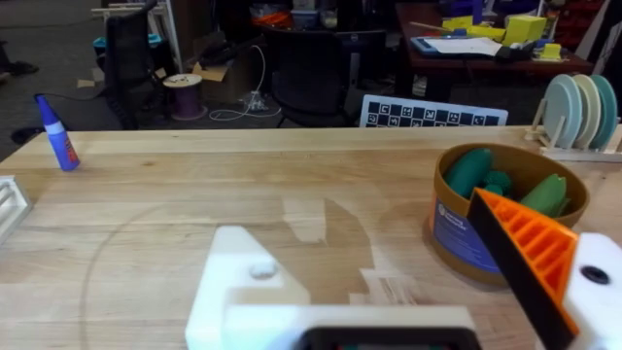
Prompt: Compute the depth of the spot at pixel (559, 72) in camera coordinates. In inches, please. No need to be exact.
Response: 54 in

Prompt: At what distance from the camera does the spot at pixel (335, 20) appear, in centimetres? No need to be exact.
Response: 326 cm

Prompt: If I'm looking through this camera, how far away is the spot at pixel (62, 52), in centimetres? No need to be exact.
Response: 429 cm

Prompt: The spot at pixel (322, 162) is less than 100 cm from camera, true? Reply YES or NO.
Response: YES

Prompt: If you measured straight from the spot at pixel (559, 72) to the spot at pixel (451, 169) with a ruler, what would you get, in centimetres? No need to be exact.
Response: 134 cm

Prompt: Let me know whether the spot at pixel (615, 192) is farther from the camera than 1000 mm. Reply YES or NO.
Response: NO

